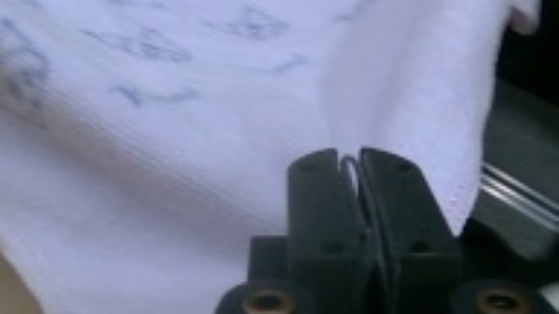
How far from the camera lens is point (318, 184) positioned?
3.84 inches

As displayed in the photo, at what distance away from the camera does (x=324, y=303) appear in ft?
0.260

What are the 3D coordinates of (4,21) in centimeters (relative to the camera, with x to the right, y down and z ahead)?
(-6.8, -3.3, 15.7)

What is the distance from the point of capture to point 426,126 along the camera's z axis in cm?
15.0

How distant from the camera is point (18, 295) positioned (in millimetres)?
202

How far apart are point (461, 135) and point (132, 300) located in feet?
0.285

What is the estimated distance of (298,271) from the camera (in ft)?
0.260

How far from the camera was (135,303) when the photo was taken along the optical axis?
14.8 cm

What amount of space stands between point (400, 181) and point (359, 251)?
0.057 feet

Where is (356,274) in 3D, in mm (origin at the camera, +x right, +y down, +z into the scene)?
(10, 15, 79)

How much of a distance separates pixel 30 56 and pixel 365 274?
10.4 centimetres

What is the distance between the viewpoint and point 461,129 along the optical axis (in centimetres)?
15.2

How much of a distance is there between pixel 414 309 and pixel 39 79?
10.7 centimetres

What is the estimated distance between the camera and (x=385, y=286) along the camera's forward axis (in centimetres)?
7.9

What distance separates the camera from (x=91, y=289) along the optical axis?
0.486 feet

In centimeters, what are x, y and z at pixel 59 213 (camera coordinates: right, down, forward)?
(-5.4, 1.4, 15.7)
